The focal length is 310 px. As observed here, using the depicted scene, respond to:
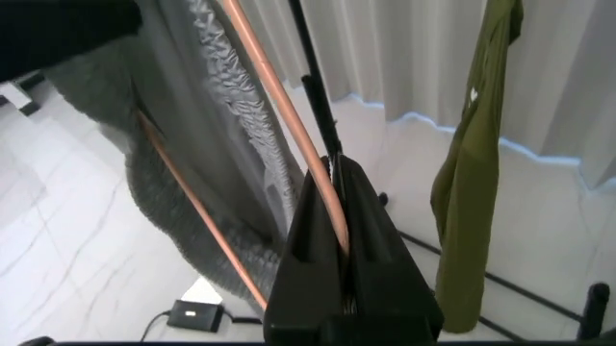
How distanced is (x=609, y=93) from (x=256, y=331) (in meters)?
1.389

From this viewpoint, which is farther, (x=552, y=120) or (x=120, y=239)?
(x=120, y=239)

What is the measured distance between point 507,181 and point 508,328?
1.880 feet

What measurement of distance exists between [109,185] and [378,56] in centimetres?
178.3

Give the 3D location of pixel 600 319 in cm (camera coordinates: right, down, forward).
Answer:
(83.9, 41.9, 85.8)

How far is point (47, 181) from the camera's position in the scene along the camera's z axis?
2185 millimetres

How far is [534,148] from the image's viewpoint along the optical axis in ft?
4.064

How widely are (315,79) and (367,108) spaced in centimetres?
109.3

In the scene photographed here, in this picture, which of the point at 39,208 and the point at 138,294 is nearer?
the point at 138,294

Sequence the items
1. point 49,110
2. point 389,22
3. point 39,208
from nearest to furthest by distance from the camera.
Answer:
point 389,22 → point 39,208 → point 49,110

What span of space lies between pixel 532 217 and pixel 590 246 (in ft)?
0.581

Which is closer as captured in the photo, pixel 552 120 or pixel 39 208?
pixel 552 120

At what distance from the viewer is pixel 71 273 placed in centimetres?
156.8

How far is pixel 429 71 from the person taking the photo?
132.4 centimetres

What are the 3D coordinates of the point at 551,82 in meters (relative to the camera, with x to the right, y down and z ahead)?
(0.824, -0.300, 1.014)

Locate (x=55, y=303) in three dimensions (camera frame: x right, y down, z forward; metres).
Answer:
(-1.197, 0.634, 1.474)

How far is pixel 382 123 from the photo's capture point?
163.6 centimetres

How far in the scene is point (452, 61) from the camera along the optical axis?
1.212 metres

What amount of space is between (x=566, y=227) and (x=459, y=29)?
79.3cm

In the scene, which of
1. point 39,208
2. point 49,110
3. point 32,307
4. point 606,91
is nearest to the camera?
point 606,91

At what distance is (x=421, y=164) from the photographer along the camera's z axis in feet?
4.609

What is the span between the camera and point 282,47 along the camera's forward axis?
1790mm

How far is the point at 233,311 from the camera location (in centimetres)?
121.4
